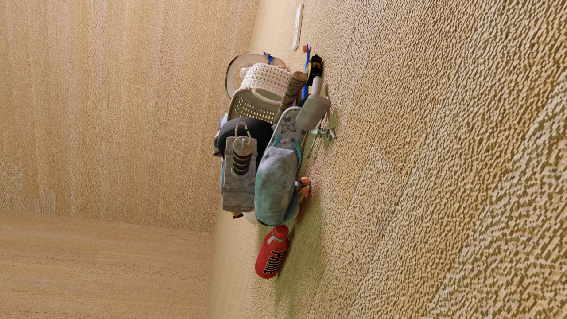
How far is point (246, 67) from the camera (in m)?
1.235
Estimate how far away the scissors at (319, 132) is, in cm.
84.0
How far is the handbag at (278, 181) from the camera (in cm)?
89.6
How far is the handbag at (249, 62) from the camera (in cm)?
136.0
